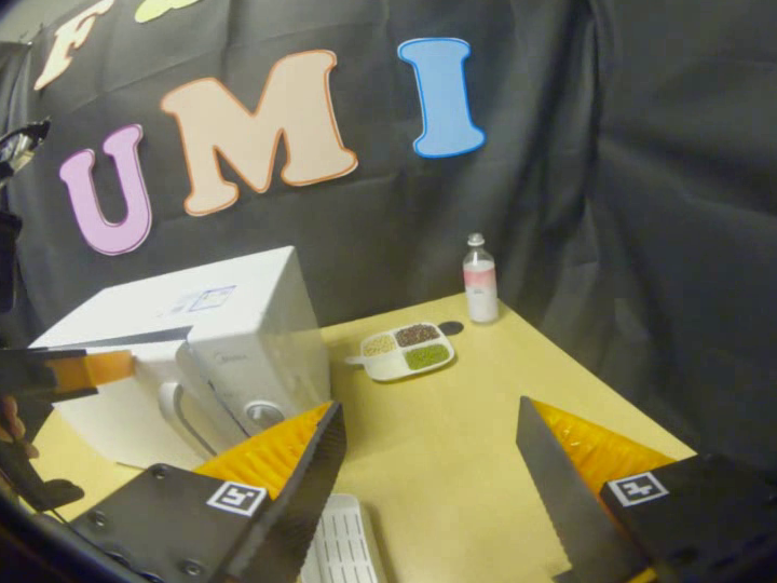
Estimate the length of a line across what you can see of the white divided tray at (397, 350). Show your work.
Real size ≈ 17.3 cm
Opposite edges: (351, 364), (448, 341)
Size in the image = √((448 − 351)² + (364 − 341)²) = 100 px
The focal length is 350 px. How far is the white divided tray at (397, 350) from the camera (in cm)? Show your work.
Distance = focal length × real size / size in the image = 350 × 17.3 / 100 = 60.5 cm
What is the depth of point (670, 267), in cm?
61.6
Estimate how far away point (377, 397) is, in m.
0.472
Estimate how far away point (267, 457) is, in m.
0.090
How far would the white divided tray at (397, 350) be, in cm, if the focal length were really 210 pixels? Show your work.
Distance = focal length × real size / size in the image = 210 × 17.3 / 100 = 36.3 cm
